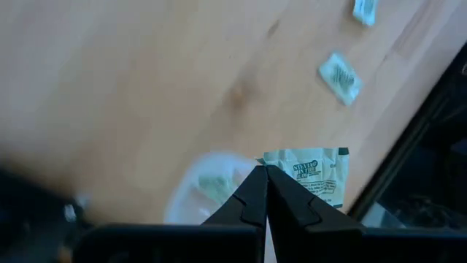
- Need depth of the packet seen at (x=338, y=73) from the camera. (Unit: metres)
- 0.287 metres
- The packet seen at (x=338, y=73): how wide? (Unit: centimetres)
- 3.7 centimetres
